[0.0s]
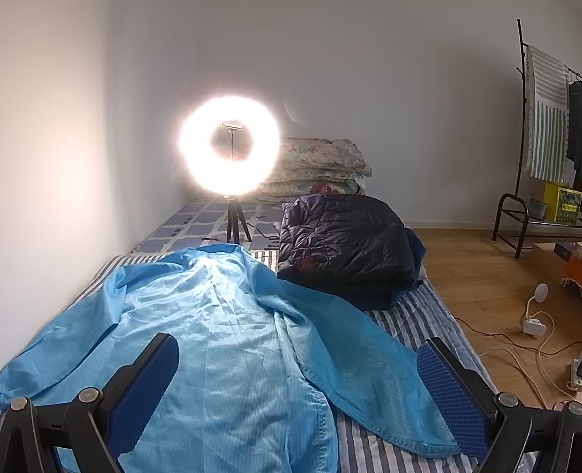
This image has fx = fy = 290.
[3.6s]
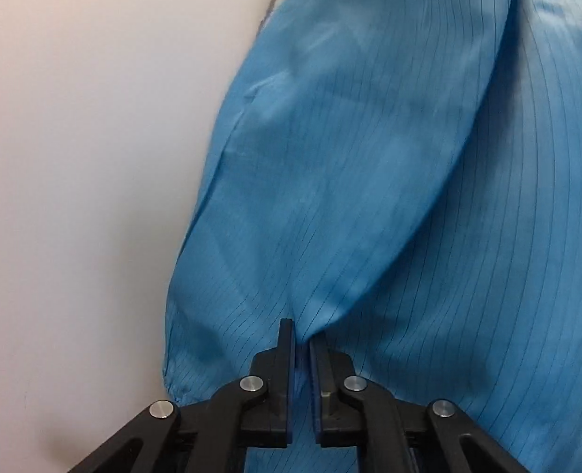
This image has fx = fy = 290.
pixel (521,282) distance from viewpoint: 3 in.
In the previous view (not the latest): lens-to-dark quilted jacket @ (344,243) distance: 24 in.
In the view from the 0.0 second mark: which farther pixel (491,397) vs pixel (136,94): Pixel (136,94).
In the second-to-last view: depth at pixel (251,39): 60 in.
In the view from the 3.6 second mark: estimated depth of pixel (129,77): 8 in.
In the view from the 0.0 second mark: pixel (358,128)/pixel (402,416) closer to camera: Pixel (402,416).
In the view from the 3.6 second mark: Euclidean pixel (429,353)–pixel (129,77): 12 in.
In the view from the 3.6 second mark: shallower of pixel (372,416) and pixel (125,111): Pixel (372,416).
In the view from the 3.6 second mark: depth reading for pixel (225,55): 11 in.
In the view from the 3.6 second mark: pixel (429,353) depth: 4 in.
